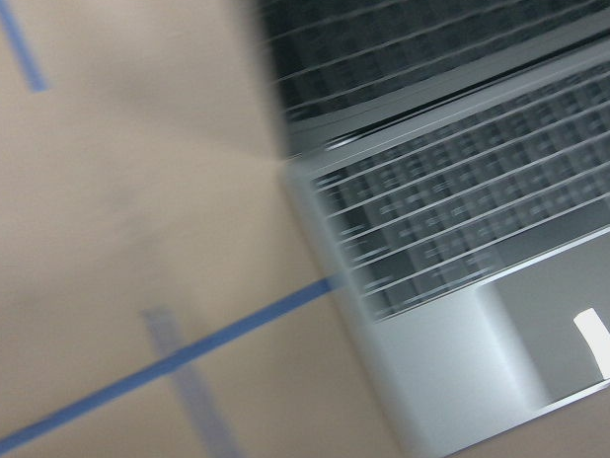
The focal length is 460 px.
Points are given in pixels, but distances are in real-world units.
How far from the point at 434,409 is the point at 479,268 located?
9.7cm

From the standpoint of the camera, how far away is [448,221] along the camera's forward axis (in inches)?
12.21

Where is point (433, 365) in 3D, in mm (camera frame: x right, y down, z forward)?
(84, 90, 301)

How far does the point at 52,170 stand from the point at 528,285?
332 mm

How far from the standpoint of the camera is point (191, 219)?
31.2 centimetres

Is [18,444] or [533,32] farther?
[533,32]

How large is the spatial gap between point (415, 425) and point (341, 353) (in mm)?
66

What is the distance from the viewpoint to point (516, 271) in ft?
1.006

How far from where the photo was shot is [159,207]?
31.3 cm

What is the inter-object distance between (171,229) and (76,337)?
0.095 meters

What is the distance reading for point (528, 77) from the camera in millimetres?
319

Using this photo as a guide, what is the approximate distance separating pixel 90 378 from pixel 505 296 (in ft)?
0.922

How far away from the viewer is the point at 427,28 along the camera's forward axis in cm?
32.4

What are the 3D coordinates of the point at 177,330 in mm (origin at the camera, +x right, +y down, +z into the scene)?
(-85, 67, 305)

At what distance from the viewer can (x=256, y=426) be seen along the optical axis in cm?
29.9

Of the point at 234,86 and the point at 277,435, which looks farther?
the point at 234,86

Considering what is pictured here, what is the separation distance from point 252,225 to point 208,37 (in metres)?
0.137

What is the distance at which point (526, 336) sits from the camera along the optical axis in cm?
30.3

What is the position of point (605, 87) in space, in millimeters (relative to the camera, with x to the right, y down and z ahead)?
(207, -98, 317)

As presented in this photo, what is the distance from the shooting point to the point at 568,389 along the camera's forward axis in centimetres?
30.0
